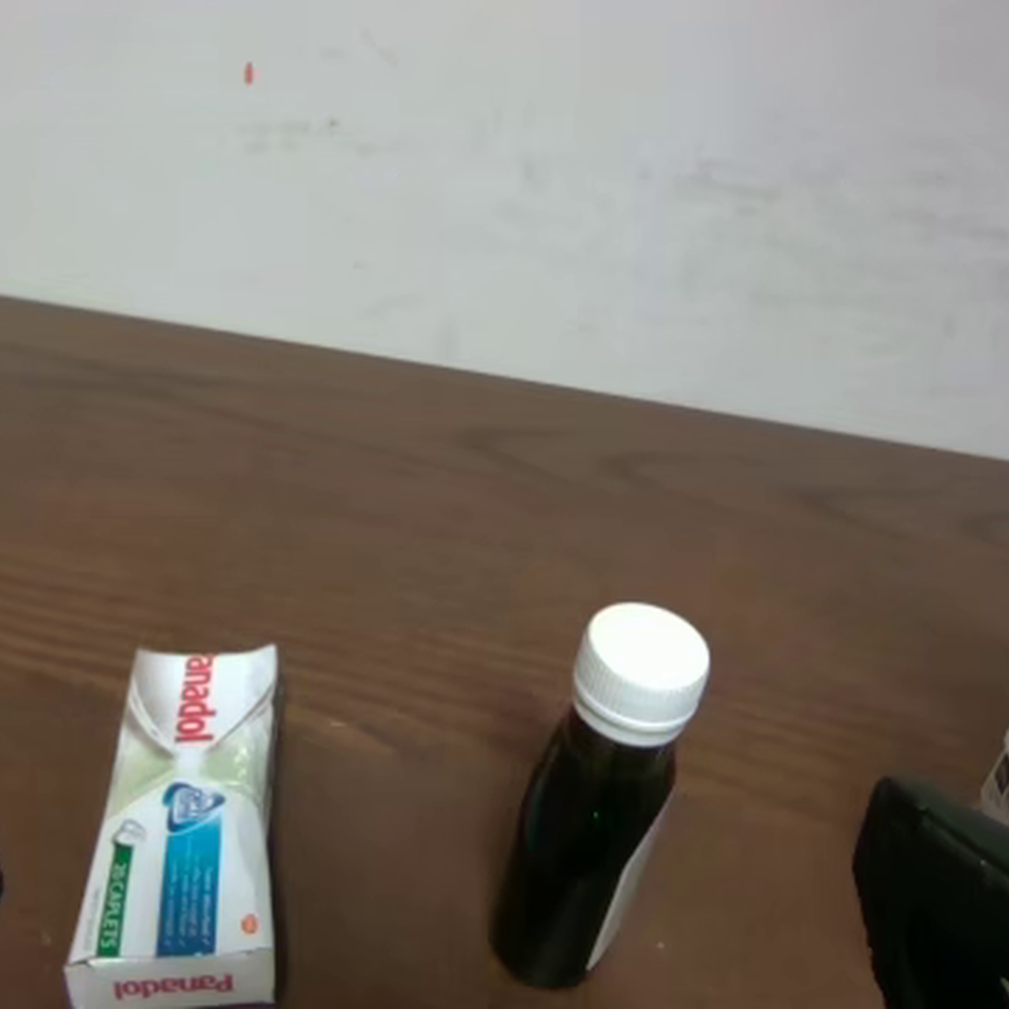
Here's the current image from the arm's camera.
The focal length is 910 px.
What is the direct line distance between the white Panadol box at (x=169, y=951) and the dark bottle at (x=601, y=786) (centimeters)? 11.4cm.
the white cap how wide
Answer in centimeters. 2.8cm.
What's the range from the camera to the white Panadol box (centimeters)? 22.4cm.
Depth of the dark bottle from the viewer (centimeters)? 22.0cm.
